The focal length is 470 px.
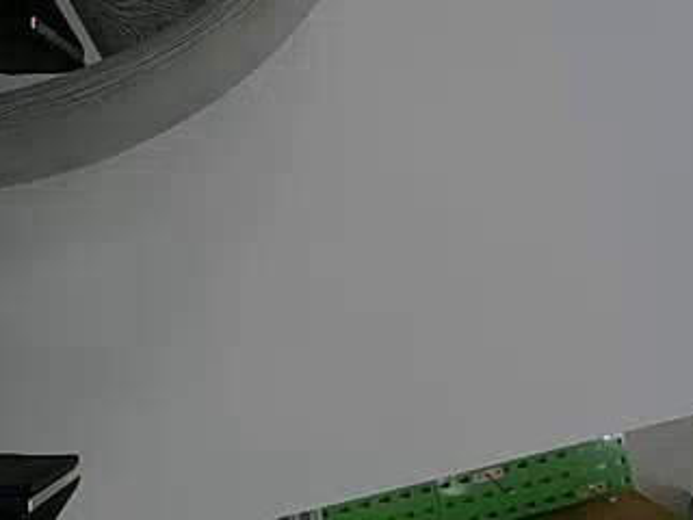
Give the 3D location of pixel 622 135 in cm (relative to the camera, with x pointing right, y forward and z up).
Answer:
(13.0, 22.7, 5.9)

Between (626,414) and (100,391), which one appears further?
(626,414)

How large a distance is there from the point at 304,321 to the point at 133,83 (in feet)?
0.420

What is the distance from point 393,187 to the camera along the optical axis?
0.699 ft

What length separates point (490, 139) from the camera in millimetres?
219

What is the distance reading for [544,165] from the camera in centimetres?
22.2

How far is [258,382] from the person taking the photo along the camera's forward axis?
0.669 feet

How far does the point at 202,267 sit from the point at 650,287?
0.209 metres

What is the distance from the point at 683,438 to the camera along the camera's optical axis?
1282 millimetres

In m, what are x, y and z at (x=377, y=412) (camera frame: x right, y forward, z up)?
(0.014, 0.210, -0.069)

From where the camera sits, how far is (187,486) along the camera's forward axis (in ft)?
0.654

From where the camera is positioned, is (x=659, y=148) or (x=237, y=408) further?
(x=659, y=148)

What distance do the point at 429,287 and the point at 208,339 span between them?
10.1cm

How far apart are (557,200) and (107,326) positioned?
21.1 cm

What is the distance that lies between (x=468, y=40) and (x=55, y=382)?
240 mm

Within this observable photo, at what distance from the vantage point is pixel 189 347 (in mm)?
201

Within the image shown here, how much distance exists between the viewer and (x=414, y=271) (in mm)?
214

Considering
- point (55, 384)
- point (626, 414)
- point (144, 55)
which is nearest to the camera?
point (144, 55)

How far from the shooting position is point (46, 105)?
97mm

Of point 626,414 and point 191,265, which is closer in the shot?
point 191,265

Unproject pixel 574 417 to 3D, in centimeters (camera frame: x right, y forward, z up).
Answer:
(10.6, 22.2, -7.3)

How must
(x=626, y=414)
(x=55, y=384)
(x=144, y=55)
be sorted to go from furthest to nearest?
(x=626, y=414) > (x=55, y=384) > (x=144, y=55)

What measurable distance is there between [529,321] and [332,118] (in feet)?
0.426
